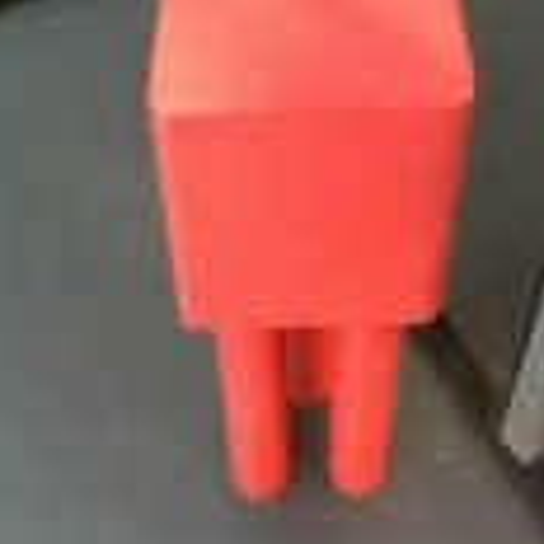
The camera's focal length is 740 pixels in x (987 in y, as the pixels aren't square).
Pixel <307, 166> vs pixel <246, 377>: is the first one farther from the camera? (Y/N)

N.

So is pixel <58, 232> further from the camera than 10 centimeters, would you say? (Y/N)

Y.

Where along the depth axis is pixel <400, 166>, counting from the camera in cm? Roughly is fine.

It's about 12 centimeters away.

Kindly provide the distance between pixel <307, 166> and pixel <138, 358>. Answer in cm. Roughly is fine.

Roughly 11 centimeters in a straight line.

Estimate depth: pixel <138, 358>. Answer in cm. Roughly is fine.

Estimated at 22 centimeters.

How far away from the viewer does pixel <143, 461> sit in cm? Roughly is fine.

That's 20 centimeters.

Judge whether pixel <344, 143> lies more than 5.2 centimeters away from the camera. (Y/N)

Y.

